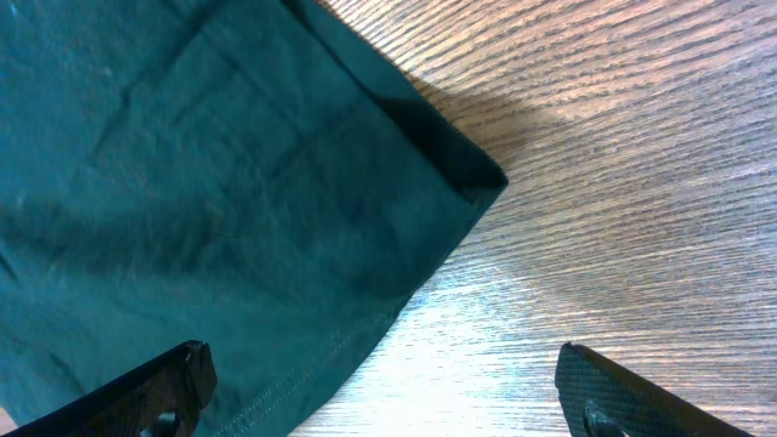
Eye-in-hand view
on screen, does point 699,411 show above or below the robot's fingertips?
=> below
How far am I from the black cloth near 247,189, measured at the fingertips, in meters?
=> 0.100
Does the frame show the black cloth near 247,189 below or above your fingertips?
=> above
